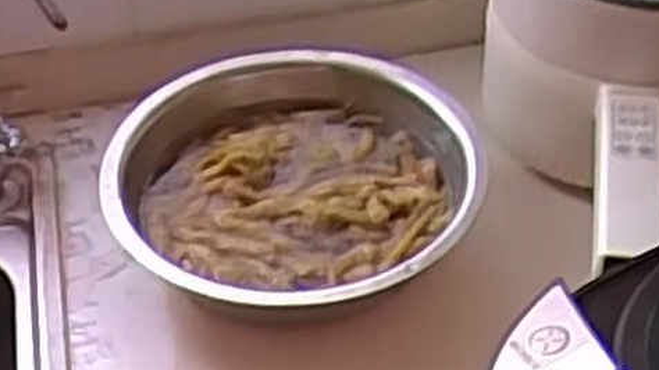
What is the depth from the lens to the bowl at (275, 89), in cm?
75.1
